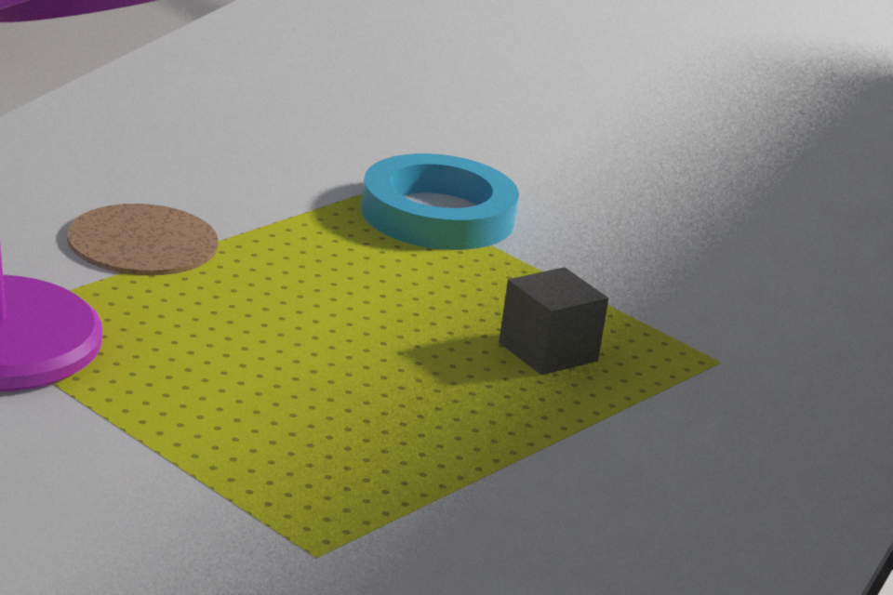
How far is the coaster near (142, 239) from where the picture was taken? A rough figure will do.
About 1.5m
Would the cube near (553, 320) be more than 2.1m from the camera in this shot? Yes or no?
No
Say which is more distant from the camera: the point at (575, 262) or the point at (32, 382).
The point at (575, 262)
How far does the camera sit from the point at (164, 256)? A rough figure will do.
About 1.5m
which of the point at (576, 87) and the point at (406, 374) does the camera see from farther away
The point at (576, 87)
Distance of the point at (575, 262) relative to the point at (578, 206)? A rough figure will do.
About 0.1m
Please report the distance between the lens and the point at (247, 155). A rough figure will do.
About 1.7m
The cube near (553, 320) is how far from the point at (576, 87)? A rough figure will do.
About 0.5m
